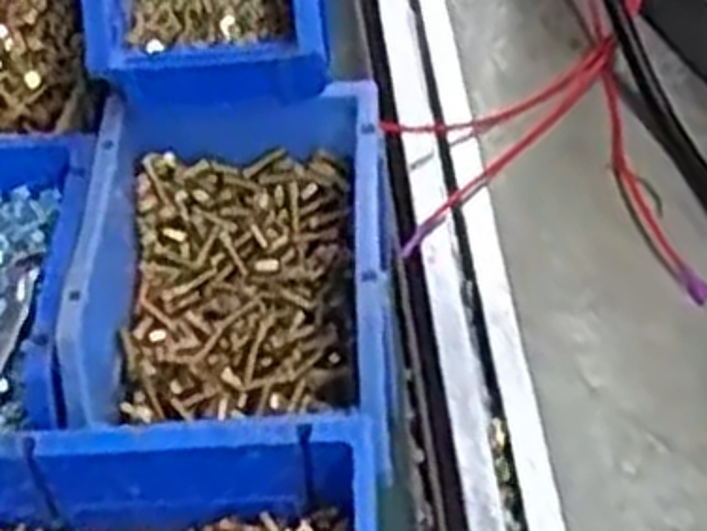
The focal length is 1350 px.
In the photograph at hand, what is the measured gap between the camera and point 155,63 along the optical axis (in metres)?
0.58

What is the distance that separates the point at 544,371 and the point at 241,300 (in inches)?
5.56

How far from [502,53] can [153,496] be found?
37.0 cm

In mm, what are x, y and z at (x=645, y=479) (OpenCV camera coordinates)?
(122, 89, 565)

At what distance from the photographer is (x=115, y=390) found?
54.2 cm

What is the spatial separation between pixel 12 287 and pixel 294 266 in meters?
0.12

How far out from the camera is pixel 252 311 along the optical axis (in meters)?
0.58

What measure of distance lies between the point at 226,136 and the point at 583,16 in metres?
0.26

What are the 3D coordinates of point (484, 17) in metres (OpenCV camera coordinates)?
(0.075, -0.142, 0.785)

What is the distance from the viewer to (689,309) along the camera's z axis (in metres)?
0.63

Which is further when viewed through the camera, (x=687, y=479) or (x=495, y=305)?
(x=495, y=305)

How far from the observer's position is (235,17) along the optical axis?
621 millimetres

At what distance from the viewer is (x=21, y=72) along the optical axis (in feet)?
2.18

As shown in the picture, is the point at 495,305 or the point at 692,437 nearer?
the point at 692,437

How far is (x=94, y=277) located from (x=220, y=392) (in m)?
0.07

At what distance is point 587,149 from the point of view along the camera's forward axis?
2.316ft

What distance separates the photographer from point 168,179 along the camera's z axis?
1.980 feet

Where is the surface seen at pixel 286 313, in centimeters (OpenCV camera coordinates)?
(-2.8, 2.0, 57.3)

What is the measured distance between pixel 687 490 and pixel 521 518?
69mm

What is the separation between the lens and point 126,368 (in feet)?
1.79
